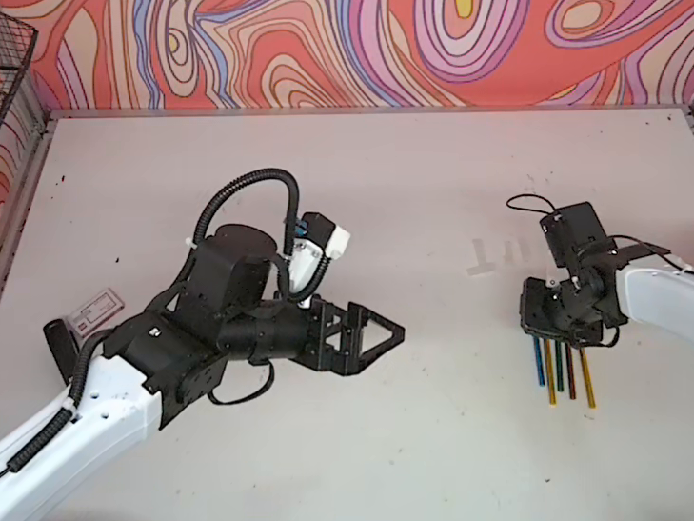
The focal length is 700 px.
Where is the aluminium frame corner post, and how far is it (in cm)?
(36, 106), 122.3 cm
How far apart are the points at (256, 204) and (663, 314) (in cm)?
37.9
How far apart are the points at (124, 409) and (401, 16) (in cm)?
79.8
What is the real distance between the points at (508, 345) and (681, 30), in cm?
61.1
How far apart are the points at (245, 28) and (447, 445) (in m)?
0.700
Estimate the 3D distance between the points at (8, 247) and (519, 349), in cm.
78.1
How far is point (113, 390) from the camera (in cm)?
52.1
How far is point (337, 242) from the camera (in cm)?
70.1
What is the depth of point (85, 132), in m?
1.252
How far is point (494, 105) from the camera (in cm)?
125.4
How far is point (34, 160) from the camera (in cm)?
121.4
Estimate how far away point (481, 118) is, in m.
1.235
